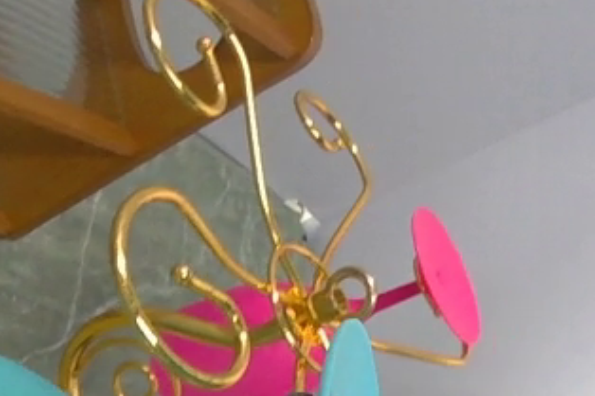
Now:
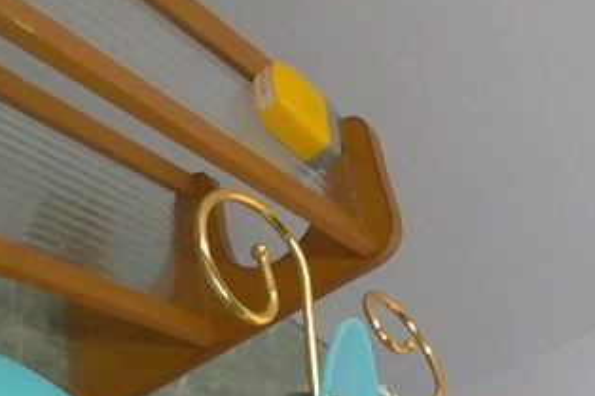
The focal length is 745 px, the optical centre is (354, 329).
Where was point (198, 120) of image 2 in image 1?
out of view
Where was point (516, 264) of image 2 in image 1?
[427, 71]
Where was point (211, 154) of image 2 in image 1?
out of view
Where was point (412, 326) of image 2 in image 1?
[339, 127]
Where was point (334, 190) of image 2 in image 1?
out of view
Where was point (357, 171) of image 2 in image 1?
out of view
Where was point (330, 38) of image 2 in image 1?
out of view
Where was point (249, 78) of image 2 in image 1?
out of view
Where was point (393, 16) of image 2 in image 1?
out of view
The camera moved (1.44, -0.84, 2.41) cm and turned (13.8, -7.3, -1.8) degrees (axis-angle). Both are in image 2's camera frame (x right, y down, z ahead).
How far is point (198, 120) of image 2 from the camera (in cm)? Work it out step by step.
Same point in image 1: out of view, so can't triangulate
Depth by eye ≈ 33.3 cm
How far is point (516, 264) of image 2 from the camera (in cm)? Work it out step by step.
Same point in image 1: (427, 71)
Lens distortion: small
With the camera's turn undone = (427, 71) rotated by (-13.8, 7.3, 1.8) degrees = (524, 261)
Shift in x = 524 − 516 = 8 px, too small to triangulate
Depth by eye ≈ 85.5 cm
